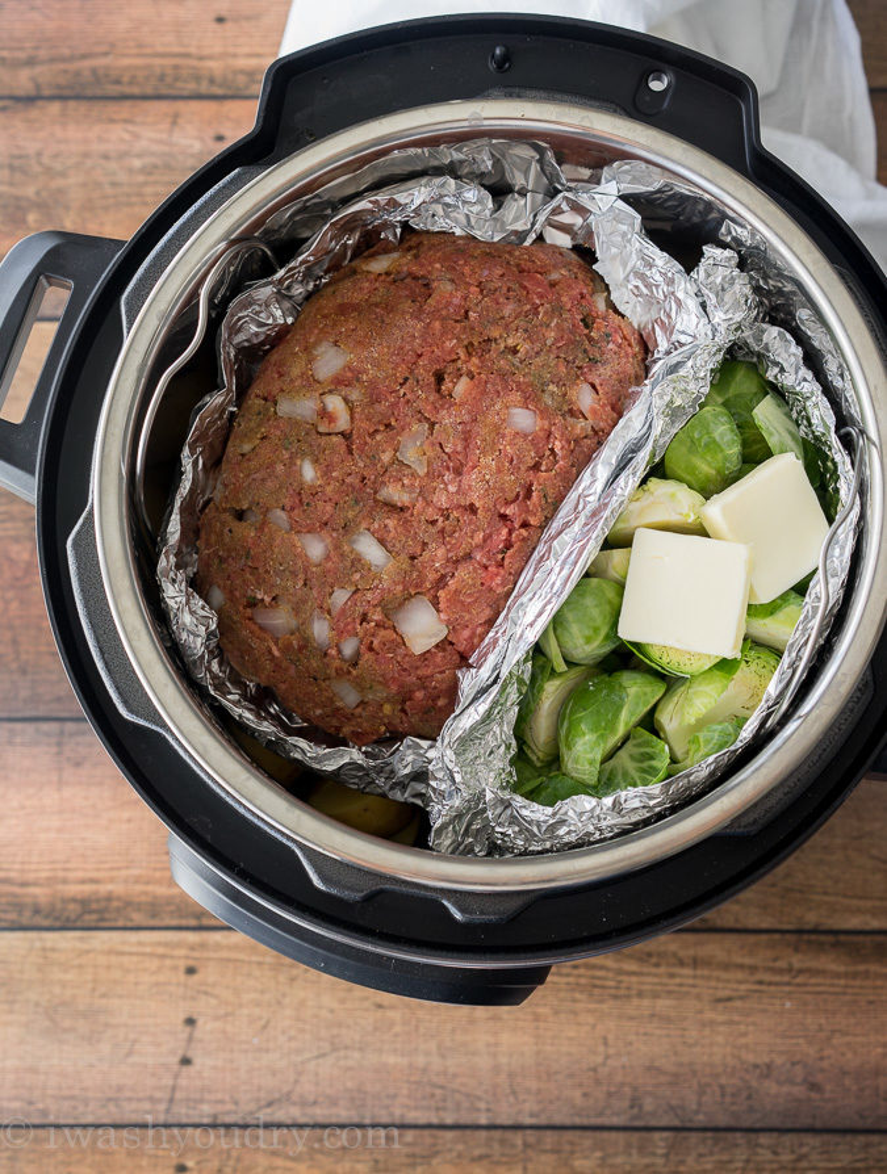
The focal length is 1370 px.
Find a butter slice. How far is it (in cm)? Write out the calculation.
Position in the image: (772, 524)
Edges: (760, 465), (781, 594)
Span in the image = √((781 - 760)² + (594 - 465)²) = 131 px
Real span ≈ 3.7 cm
Distance = focal length × real span / span in the image = 1370 × 3.7 / 131 = 38.7 cm
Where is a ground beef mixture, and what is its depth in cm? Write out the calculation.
Position in the image: (406, 473)
Edges: (276, 694), (540, 244)
Span in the image = √((540 - 276)² + (694 - 244)²) = 522 px
Real span ≈ 15.4 cm
Distance = focal length × real span / span in the image = 1370 × 15.4 / 522 = 40.4 cm
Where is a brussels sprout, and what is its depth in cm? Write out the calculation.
Position in the image: (714, 696)
Edges: (660, 733), (775, 654)
Span in the image = √((775 - 660)² + (733 - 654)²) = 140 px
Real span ≈ 4.0 cm
Distance = focal length × real span / span in the image = 1370 × 4.0 / 140 = 39.1 cm
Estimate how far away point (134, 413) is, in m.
0.38
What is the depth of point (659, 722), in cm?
40.8
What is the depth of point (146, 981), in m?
0.51
